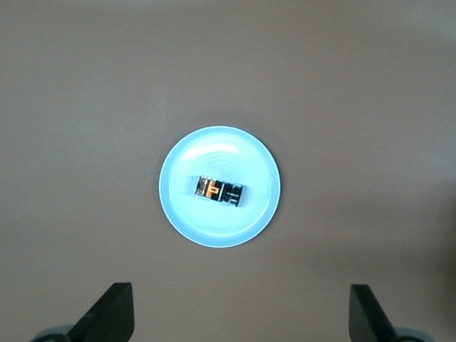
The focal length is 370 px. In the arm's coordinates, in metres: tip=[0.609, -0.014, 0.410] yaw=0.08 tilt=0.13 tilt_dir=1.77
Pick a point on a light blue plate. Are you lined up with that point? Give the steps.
Light blue plate: pixel (226, 154)
Going straight down, the gripper lands at: (262, 217)
Offset right in the image ≈ -0.055 m
Offset up in the image ≈ 0.099 m
Image right, in the arm's axes = (cos(yaw), sin(yaw)) = (cos(0.08), sin(0.08)) = (0.997, 0.080)
Image up, in the arm's axes = (-sin(yaw), cos(yaw)) = (-0.080, 0.997)
Move = offset right × image right + offset up × image up = -0.055 × (0.997, 0.080) + 0.099 × (-0.080, 0.997) = (-0.063, 0.094) m
New position = tip + move = (0.609, -0.014) + (-0.063, 0.094) = (0.546, 0.080) m
Distance to move = √((-0.063)² + 0.094²) = 0.113 m
Lined up (within 0.02 m)? 0.113 ≥ 0.02, so no
